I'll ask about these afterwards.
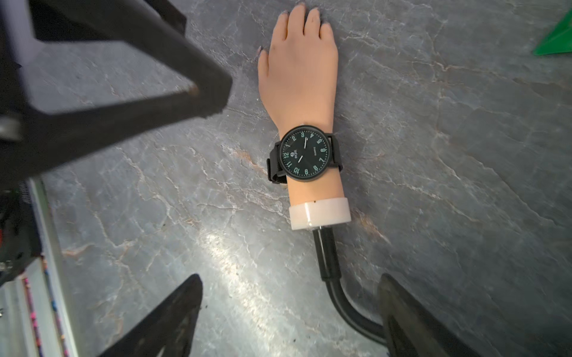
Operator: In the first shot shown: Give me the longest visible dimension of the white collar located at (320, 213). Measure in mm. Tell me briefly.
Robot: Estimated 44 mm.
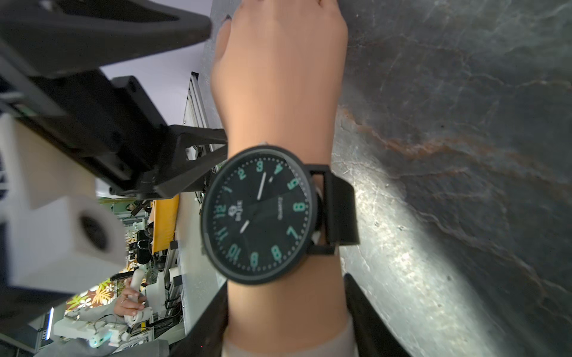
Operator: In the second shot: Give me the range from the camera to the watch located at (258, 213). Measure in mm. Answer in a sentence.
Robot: The watch located at (258, 213) sits about 73 mm away.
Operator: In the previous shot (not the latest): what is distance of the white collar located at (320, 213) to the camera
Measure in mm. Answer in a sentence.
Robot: The depth is 142 mm.
